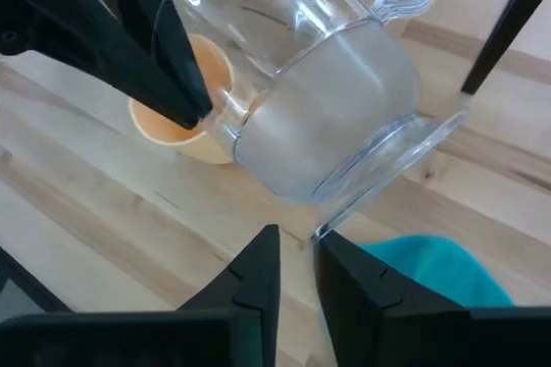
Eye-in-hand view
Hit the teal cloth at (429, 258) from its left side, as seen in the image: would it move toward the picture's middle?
No.
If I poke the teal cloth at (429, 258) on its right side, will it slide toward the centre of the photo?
Yes.
